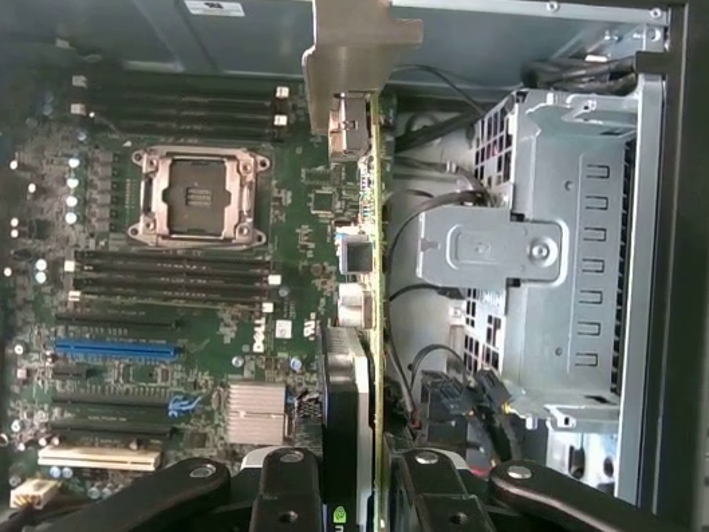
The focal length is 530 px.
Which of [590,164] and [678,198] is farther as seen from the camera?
[590,164]

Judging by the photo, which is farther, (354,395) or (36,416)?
(36,416)

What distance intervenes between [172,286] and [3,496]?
20.5 cm

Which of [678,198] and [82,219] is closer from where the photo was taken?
[678,198]

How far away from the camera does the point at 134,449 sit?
1.261ft

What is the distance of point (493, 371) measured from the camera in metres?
0.34

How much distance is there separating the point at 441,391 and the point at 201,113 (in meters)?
0.26

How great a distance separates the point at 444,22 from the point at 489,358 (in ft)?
0.67

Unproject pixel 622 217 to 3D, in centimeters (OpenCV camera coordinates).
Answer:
(16.1, -2.9, 32.4)

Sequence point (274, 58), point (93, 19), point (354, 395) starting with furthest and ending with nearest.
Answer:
point (274, 58), point (93, 19), point (354, 395)

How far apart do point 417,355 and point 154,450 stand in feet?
0.68

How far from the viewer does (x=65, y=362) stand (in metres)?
0.38

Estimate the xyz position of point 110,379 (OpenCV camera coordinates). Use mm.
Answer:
(-183, 86, 385)

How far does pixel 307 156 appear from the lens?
0.39 metres

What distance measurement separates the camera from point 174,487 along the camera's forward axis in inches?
3.62

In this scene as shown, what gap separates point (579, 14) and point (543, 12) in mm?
18

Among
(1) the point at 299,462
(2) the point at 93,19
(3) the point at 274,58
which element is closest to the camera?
(1) the point at 299,462

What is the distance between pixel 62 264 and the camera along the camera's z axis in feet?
1.25

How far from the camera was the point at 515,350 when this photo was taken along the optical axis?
324mm

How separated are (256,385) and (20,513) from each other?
0.18 metres

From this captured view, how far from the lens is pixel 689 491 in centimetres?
26.1

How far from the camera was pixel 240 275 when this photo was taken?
0.39 meters

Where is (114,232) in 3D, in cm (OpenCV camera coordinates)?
(-17.9, -2.5, 38.2)
